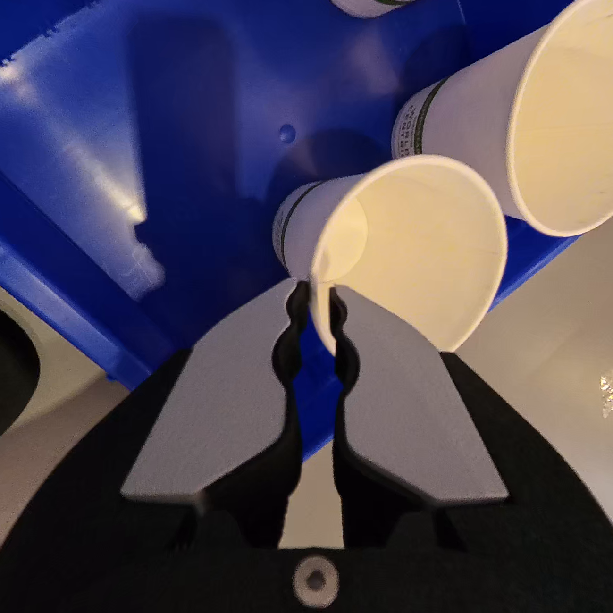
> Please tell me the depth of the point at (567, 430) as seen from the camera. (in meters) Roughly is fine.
0.48 meters.
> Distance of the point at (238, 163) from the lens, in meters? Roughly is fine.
0.22 meters.
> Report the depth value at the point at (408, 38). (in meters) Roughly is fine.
0.23 meters.
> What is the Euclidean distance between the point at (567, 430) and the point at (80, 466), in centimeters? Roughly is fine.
58 centimeters.
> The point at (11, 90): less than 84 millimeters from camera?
No.
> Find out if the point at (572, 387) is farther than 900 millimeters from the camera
No.
